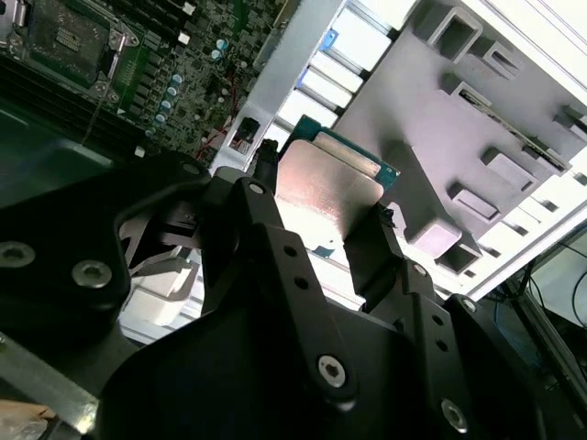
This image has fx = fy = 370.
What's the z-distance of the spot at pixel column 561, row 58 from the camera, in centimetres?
About 30.9 centimetres.

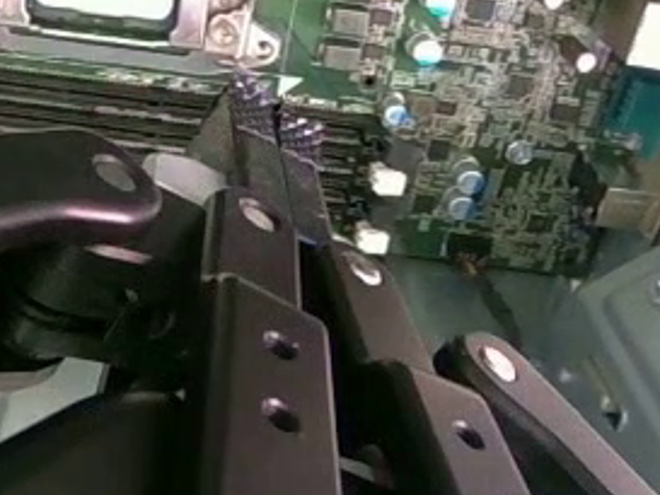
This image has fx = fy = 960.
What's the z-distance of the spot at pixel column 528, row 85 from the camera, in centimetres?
About 28.8 centimetres.

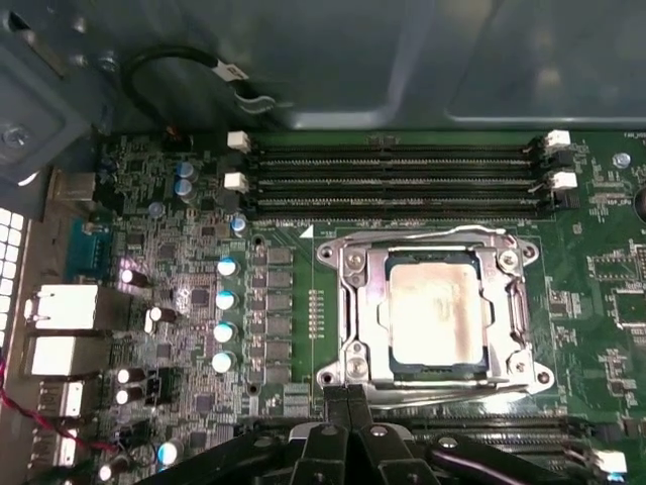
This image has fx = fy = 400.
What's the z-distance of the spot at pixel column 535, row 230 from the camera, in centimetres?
About 18.9 centimetres.

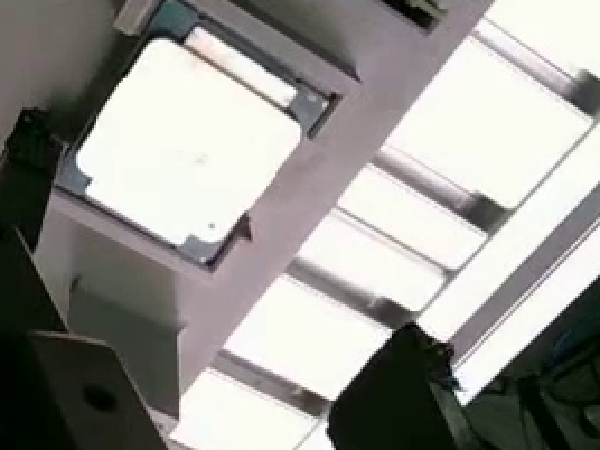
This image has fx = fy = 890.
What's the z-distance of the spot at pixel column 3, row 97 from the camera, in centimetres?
About 21.4 centimetres.

